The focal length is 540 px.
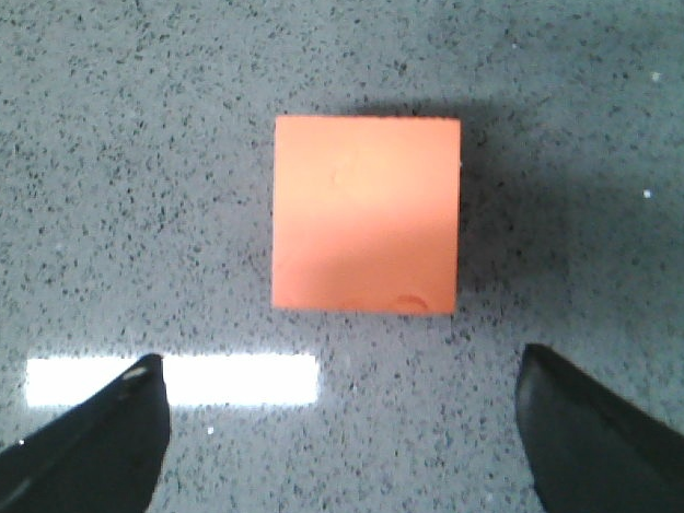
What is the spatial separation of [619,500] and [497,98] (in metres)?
0.183

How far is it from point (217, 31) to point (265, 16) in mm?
22

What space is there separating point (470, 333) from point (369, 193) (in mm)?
91

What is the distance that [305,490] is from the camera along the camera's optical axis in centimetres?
23.6

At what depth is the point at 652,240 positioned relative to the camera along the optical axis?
0.743 feet

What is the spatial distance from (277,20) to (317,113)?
4.4cm

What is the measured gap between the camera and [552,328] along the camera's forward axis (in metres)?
0.229

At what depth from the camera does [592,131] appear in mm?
227

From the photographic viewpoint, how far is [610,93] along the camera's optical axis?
22.6 centimetres

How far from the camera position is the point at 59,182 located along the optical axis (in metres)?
0.237

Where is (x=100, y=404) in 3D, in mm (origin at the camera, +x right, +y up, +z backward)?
(-40, -25, -91)

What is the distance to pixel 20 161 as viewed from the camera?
23.8cm

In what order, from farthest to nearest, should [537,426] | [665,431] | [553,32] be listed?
[553,32] > [537,426] > [665,431]

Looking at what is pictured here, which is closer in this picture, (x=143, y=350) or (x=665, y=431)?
(x=665, y=431)

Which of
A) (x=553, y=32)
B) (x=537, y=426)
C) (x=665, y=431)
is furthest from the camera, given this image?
(x=553, y=32)

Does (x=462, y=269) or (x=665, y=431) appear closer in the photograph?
(x=665, y=431)

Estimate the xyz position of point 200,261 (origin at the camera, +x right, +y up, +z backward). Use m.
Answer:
(-0.062, -0.002, -0.235)

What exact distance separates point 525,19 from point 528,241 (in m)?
0.094

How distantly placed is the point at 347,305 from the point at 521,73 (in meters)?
0.130

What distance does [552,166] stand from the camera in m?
0.228

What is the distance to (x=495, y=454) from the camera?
232mm

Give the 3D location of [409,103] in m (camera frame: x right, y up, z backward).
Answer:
(0.029, 0.066, -0.230)
